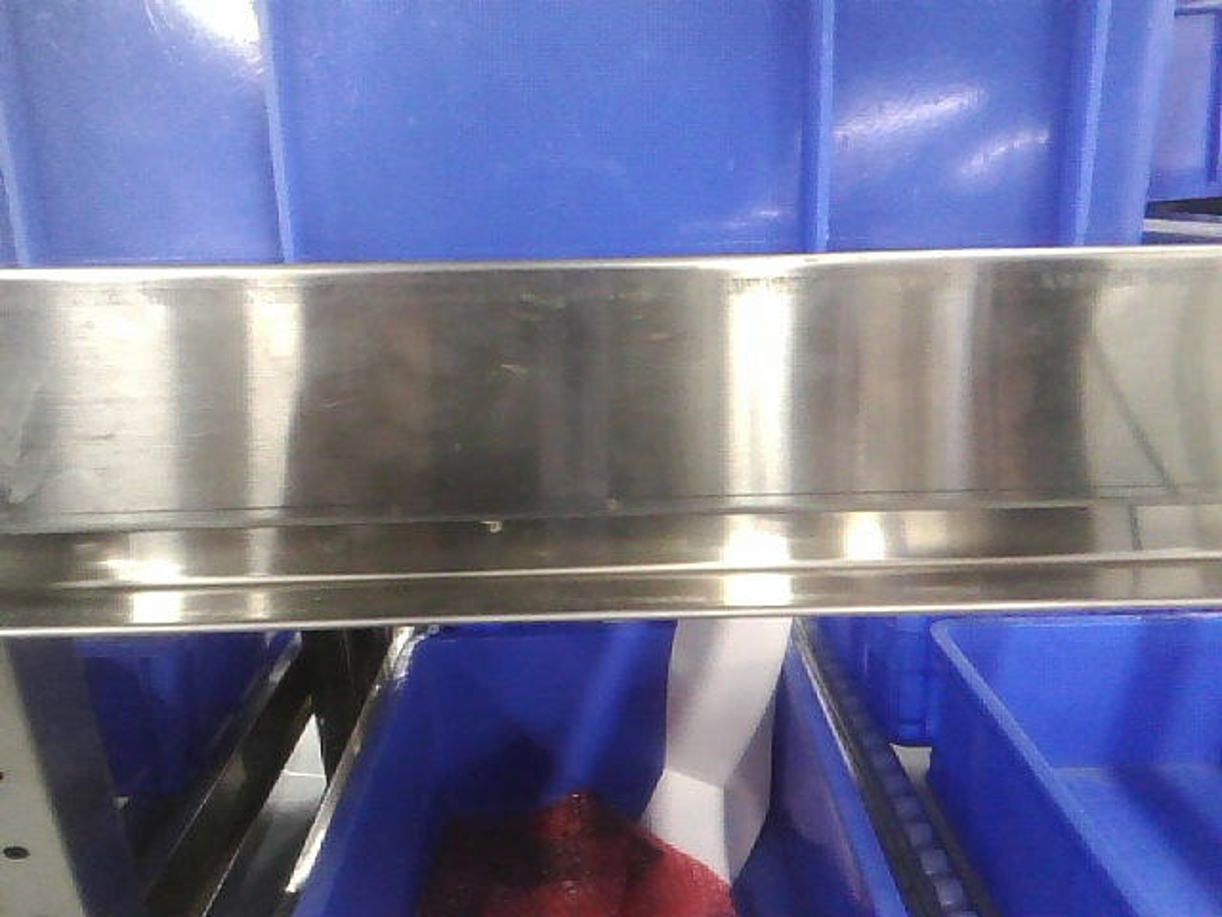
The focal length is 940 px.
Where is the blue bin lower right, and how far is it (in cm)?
(1075, 753), 91.3 cm
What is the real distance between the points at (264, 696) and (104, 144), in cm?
94.3
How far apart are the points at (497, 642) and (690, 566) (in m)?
0.604
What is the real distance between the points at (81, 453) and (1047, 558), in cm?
28.1
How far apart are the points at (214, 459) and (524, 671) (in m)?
0.652
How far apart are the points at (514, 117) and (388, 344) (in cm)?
6.7
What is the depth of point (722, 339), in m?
0.241
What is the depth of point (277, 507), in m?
0.251
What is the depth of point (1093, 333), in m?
0.245
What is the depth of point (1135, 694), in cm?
91.2
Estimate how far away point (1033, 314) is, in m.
0.242
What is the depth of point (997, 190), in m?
0.250
